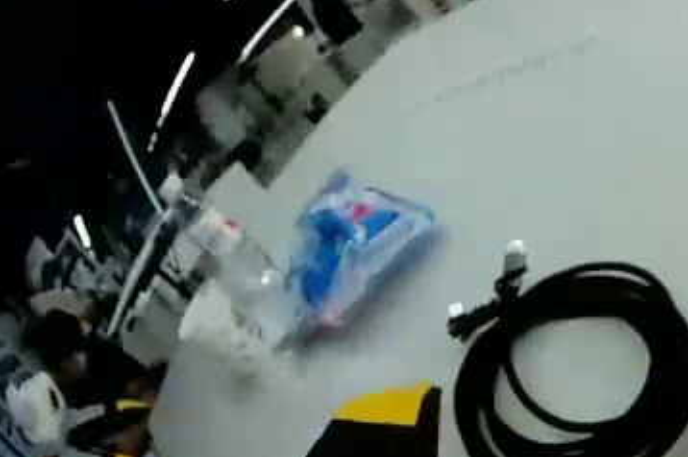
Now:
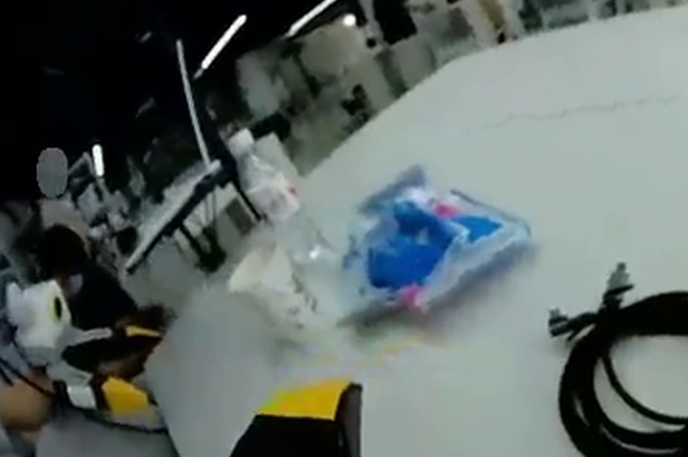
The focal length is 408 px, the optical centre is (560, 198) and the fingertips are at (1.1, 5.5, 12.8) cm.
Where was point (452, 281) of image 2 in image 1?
[358, 288]
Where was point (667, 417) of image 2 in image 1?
[576, 424]
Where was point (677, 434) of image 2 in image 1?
[588, 444]
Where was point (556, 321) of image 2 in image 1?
[453, 321]
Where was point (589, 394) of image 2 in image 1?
[490, 407]
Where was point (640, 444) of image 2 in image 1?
out of view
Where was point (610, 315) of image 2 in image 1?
[509, 306]
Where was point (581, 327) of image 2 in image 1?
[478, 325]
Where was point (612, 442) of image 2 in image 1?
out of view
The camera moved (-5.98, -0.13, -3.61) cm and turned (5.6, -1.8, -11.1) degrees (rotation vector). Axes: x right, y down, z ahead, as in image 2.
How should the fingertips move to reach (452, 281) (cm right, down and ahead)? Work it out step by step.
Same point in image 1: (358, 288)
Lens distortion: too large to triangulate
Depth ≈ 26.9 cm
Right of the camera ≈ -7.4 cm
Down from the camera ≈ 5.7 cm
From the fingertips = (right, down, depth) - fingertips = (-7.4, 5.7, 26.9) - (1.1, 5.5, 12.8) = (-8.5, 0.2, 14.1) cm
Between the fingers? no
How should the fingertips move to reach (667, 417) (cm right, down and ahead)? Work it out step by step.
Same point in image 1: (576, 424)
Lens distortion: too large to triangulate
Depth ≈ 16.7 cm
Right of the camera ≈ 5.0 cm
Down from the camera ≈ 10.3 cm
From the fingertips = (right, down, depth) - fingertips = (5.0, 10.3, 16.7) - (1.1, 5.5, 12.8) = (3.9, 4.8, 3.9) cm
Between the fingers? no
